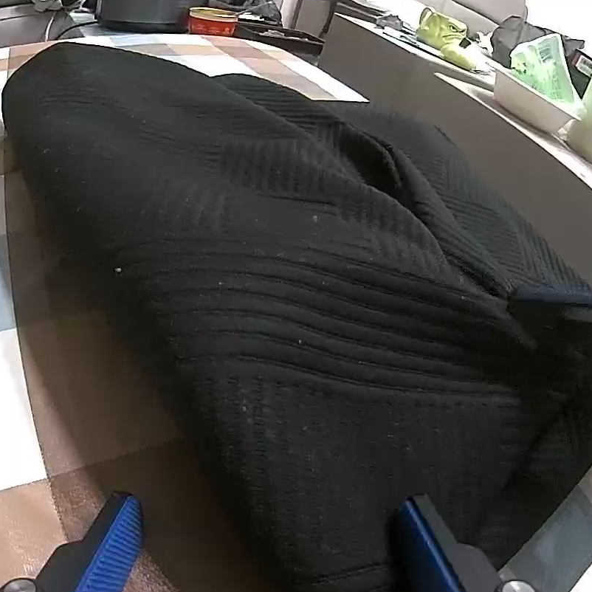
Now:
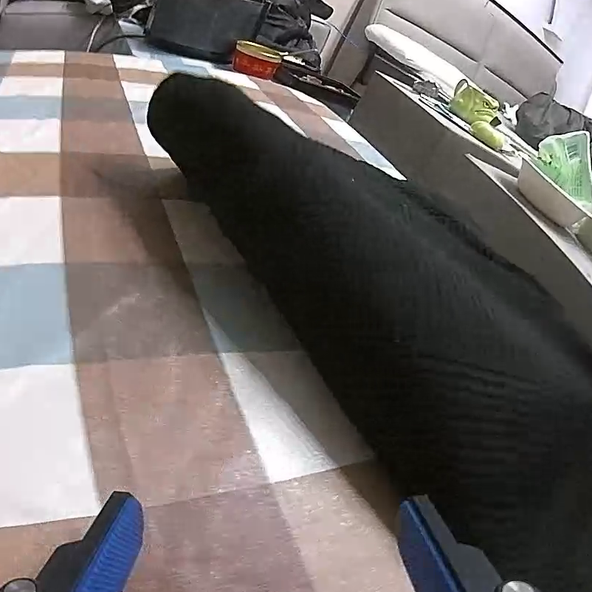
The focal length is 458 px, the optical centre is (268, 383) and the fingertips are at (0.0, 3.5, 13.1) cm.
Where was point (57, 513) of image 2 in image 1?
[2, 482]
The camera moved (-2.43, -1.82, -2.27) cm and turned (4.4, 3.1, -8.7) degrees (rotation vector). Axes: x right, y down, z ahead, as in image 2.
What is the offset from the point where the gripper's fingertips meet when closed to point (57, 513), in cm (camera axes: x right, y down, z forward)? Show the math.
Same point in image 1: (2, 482)
Lens distortion: too large to triangulate
Depth by eye ~ 14.8 cm
Right of the camera ~ -7.7 cm
Down from the camera ~ 4.7 cm
Offset = (right, down, depth) - fingertips = (-7.7, 4.7, 14.8) - (0.0, 3.5, 13.1) = (-7.7, 1.2, 1.7) cm
Would closing now pinch that exact spot? no
